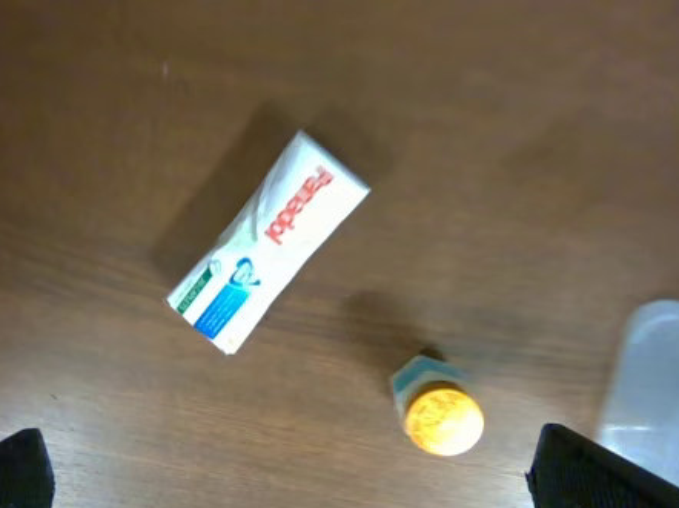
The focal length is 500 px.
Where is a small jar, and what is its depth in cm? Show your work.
Pixel: (440, 413)
Edges: (411, 360), (460, 453)
Size in pixels = sqrt((460 - 411)**2 + (453 - 360)**2) = 105 px
Actual size ~ 6.1 cm
Distance = focal length * actual size / size in pixels = 500 * 6.1 / 105 = 29.0 cm
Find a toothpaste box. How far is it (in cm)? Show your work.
Pixel: (311, 192)
Edges: (196, 327), (335, 159)
Size in pixels = sqrt((335 - 196)**2 + (327 - 159)**2) = 218 px
Actual size ~ 12.1 cm
Distance = focal length * actual size / size in pixels = 500 * 12.1 / 218 = 27.8 cm
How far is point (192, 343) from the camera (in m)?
0.321
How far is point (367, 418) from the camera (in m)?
0.324
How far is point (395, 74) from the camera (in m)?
0.294
